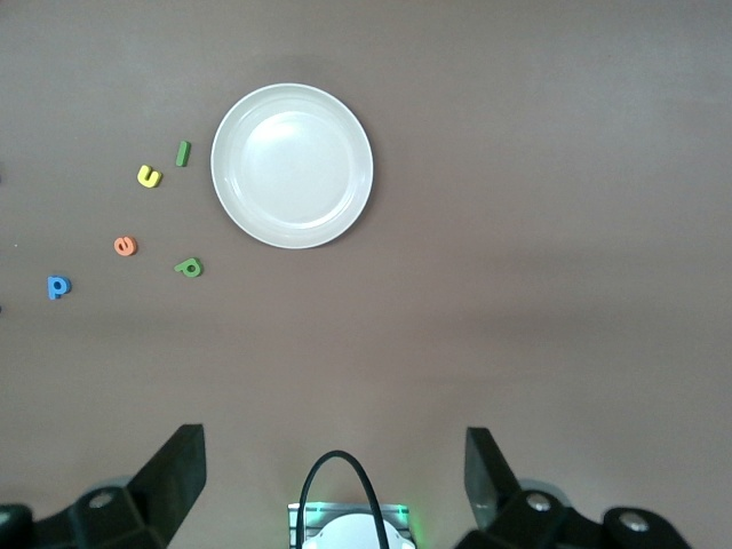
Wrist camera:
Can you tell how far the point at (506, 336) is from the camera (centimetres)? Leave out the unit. 63.1
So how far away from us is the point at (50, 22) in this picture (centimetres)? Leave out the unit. 52.0
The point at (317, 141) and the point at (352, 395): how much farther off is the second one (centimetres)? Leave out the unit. 10.2
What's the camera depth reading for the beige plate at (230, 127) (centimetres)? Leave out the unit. 53.7
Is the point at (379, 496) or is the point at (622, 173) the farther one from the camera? point at (379, 496)
